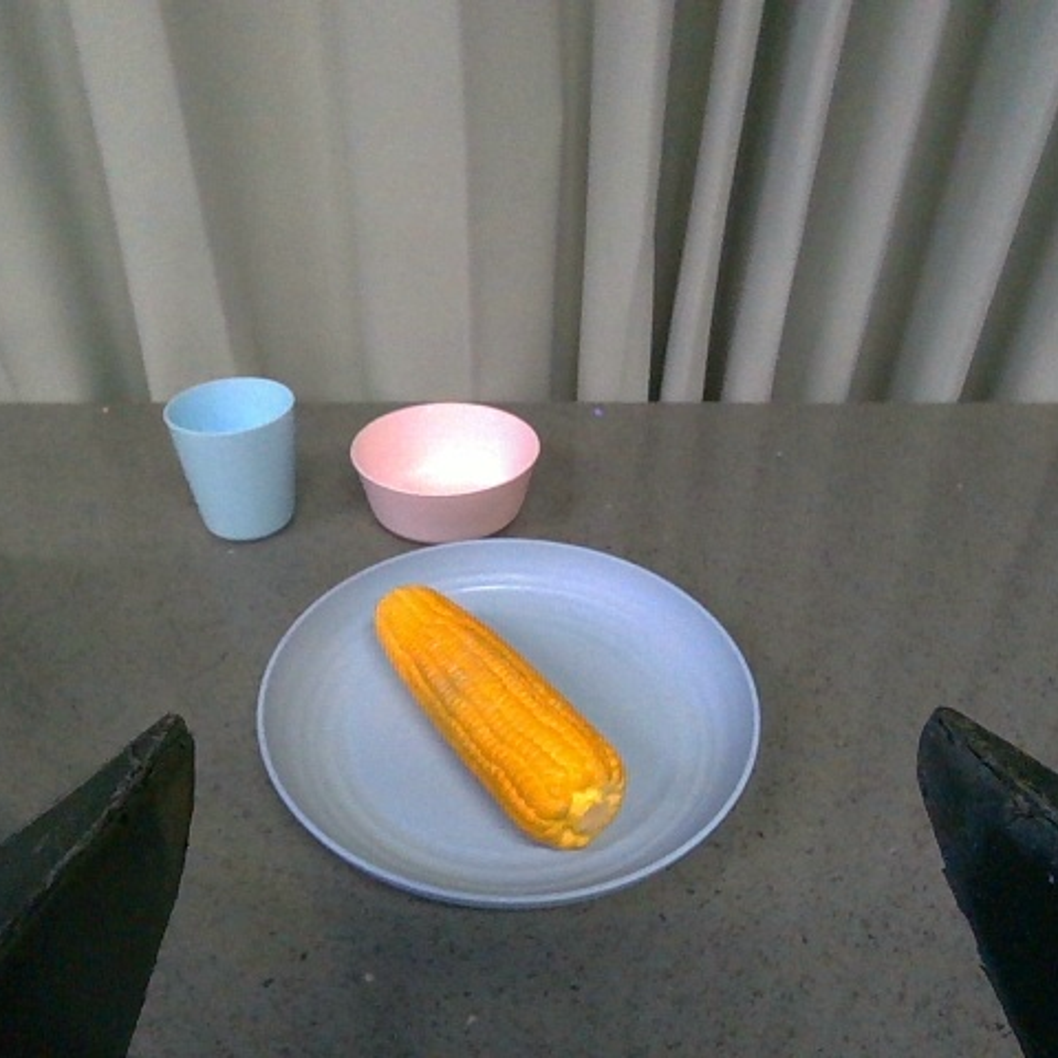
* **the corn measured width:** 4.9 cm
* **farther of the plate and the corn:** The plate
